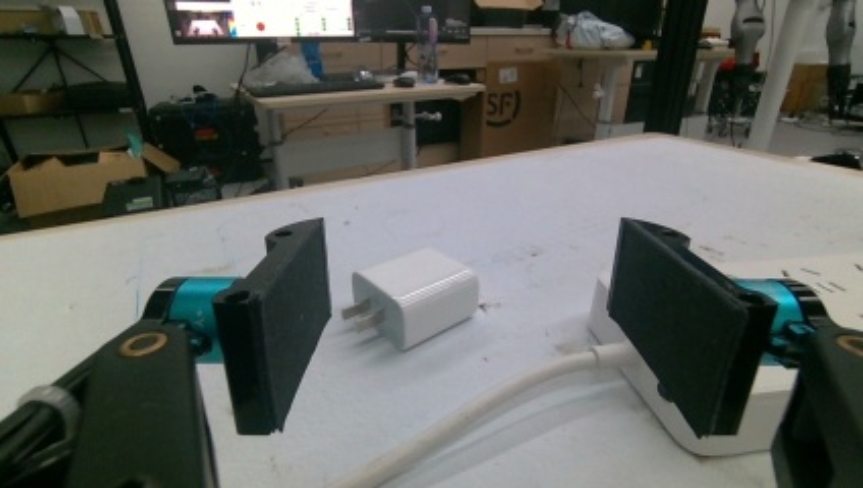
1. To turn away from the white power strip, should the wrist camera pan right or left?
Left.
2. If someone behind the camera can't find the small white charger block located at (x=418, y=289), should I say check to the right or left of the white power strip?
Left.
